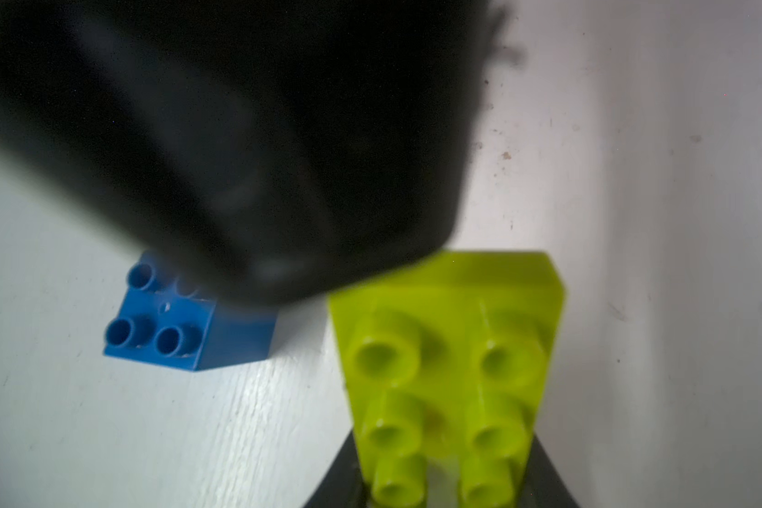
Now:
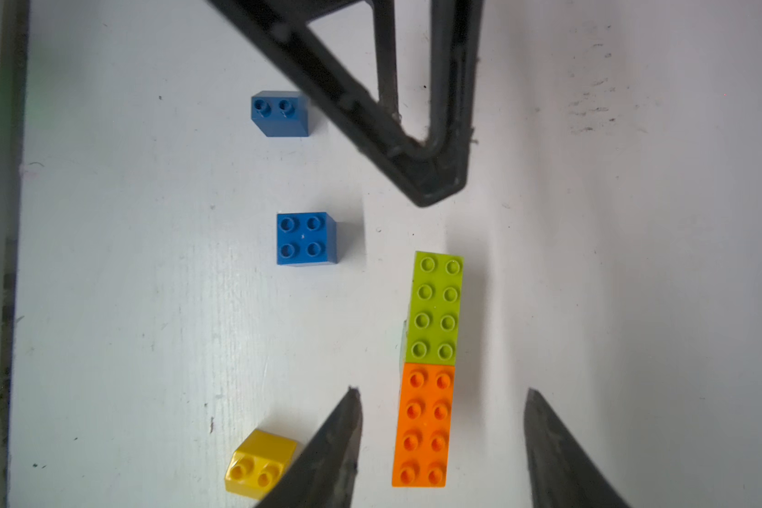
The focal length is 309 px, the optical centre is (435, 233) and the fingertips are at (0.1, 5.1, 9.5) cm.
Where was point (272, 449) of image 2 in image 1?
out of view
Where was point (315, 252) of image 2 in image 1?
[176, 345]
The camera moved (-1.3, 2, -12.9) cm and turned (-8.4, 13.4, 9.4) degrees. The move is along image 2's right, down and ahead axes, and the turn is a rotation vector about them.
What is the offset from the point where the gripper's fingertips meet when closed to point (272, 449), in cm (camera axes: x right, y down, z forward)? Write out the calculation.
In image 1: out of view, so can't triangulate
Estimated depth: about 20.6 cm
Right of the camera: about -10.9 cm
Down from the camera: about 13.5 cm
Offset = (right, down, depth) - fingertips = (-10.9, 13.5, 20.6) - (0.1, 5.1, 9.5) = (-11.0, 8.4, 11.1) cm
Would closing now pinch that exact spot? no
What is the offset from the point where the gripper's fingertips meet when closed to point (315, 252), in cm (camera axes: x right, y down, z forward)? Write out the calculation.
In image 1: (176, 345)
Lens distortion: small
Corrected for the turn = (176, 345) rotated by (8.4, -13.4, -9.4) degrees = (69, 372)
Shift in x = 69 - 315 = -246 px
Pixels from centre = 69 - 435 = -366 px
Depth = (focal length * move right - pixels from centre * move ahead) / shift = (309 * (-1.3) - (-366) * (-12.9)) / (-246) = (-401.7 - 4721.4) / (-246) = -5123.1 / (-246) = 20.8 cm
Right of the camera = (x - centre x) * depth / focal length = (315 - 435) * 20.8 / 309 = -8.1 cm
Down from the camera = (y - centre y) * depth / focal length = (252 - 233) * 20.8 / 309 = 1.3 cm
Offset = (right, down, depth) - fingertips = (-8.1, 1.3, 20.8) - (0.1, 5.1, 9.5) = (-8.2, -3.8, 11.3) cm
Would closing now pinch that exact spot? no
